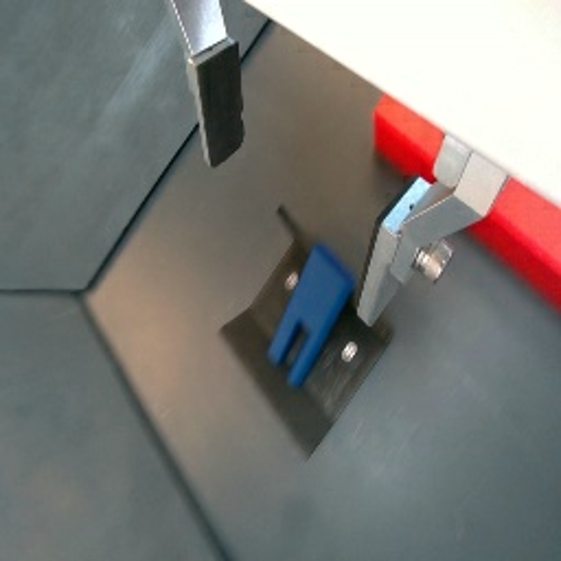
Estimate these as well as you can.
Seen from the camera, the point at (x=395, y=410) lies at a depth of 308 millimetres.
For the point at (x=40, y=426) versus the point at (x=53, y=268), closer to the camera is the point at (x=40, y=426).
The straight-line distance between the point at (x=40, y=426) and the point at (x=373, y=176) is 383 millimetres.
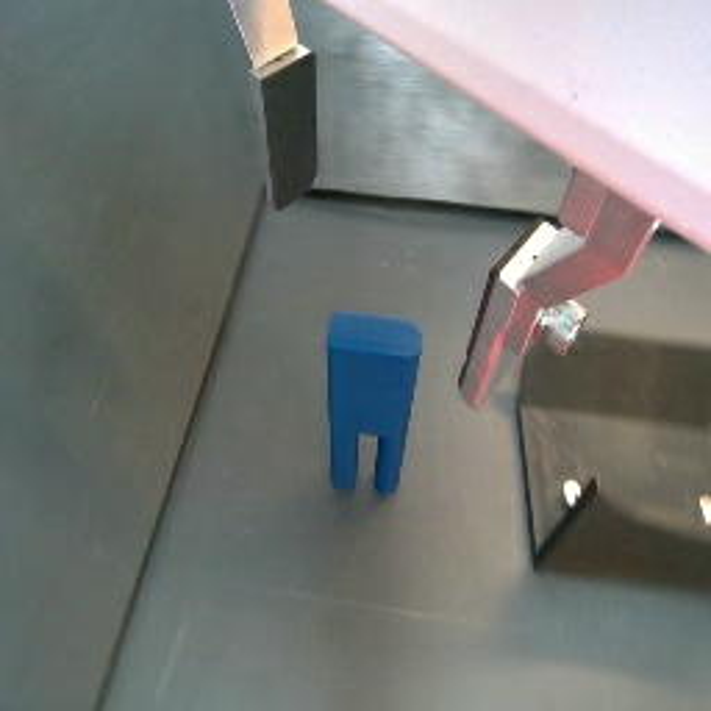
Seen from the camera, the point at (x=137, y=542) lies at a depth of 227 millimetres.
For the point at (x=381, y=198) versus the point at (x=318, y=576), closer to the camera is the point at (x=318, y=576).
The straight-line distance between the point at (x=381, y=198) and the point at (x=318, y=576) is 243 millimetres.
